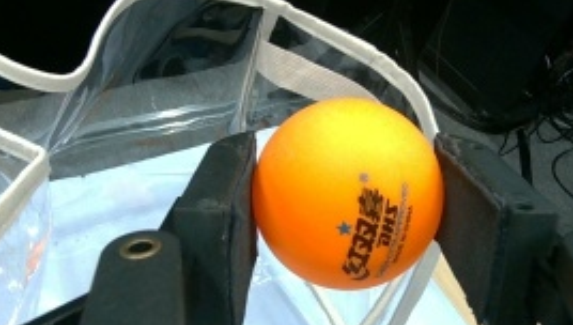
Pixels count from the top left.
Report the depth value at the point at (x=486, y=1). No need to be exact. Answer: Roughly 54 in.
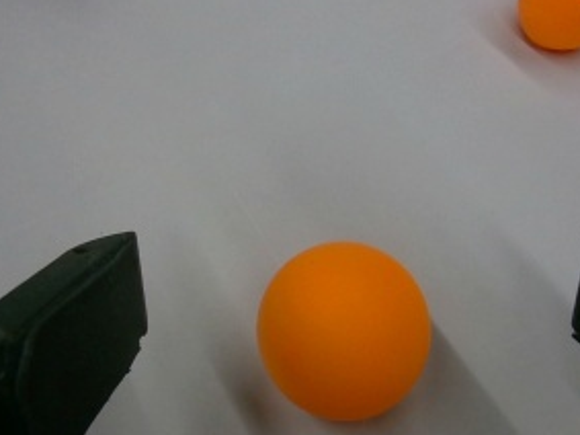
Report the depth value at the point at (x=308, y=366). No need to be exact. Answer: Roughly 3 in.
